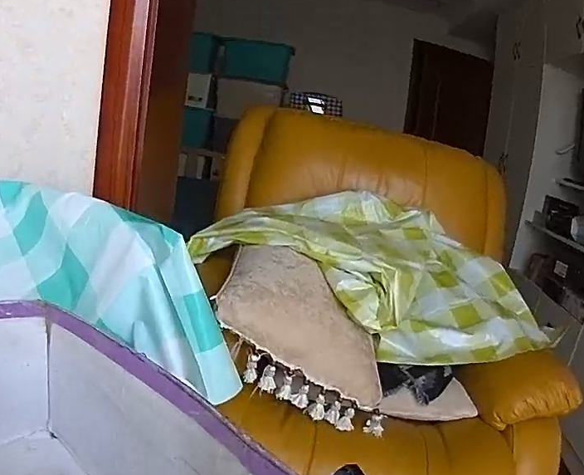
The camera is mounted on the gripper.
Between the yellow armchair at pixel (372, 165) and pixel (385, 421), which is nearer the lens?
(A) the yellow armchair at pixel (372, 165)
(B) pixel (385, 421)
-> (B) pixel (385, 421)
How far is the yellow armchair at pixel (372, 165) to pixel (352, 179)?
(A) 4.3 cm
(B) 20.2 cm
(C) 7.2 cm
(D) 12.0 cm
-> (C) 7.2 cm
What's the camera depth reading for pixel (395, 3)?
(A) 251.9 cm
(B) 138.8 cm
(C) 457.1 cm
(D) 76.5 cm
-> (C) 457.1 cm
the camera and pixel (97, 464) less than 75 cm apart?
(A) Yes
(B) No
-> (A) Yes
